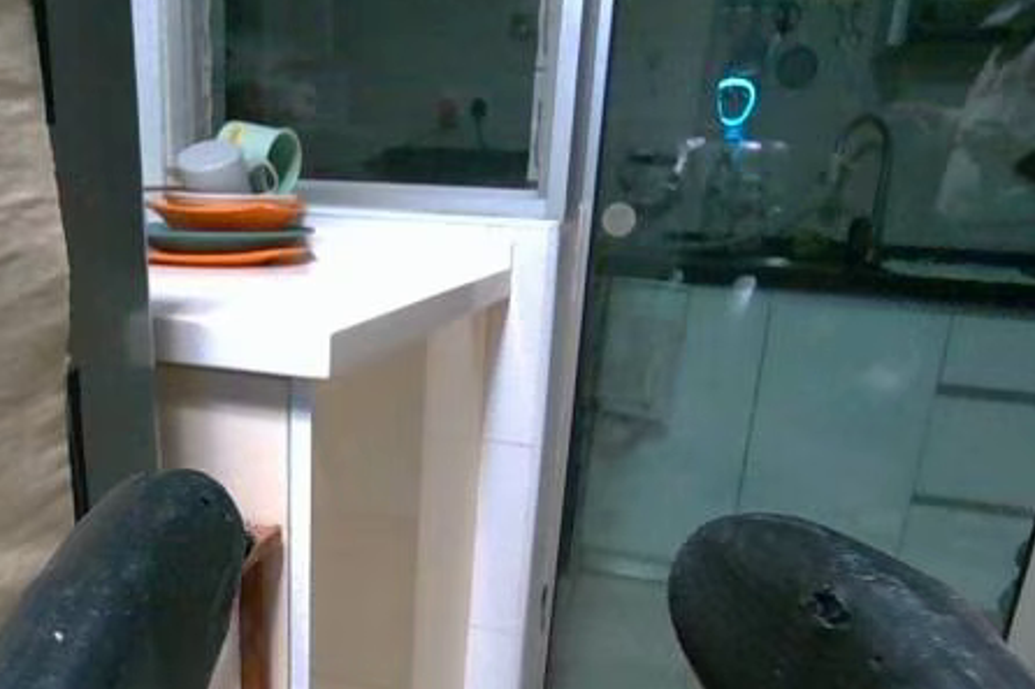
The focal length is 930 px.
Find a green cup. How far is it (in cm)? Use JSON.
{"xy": [268, 144], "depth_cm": 97.4}
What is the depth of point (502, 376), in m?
1.055
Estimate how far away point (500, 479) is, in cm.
108.5
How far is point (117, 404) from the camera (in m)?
0.537
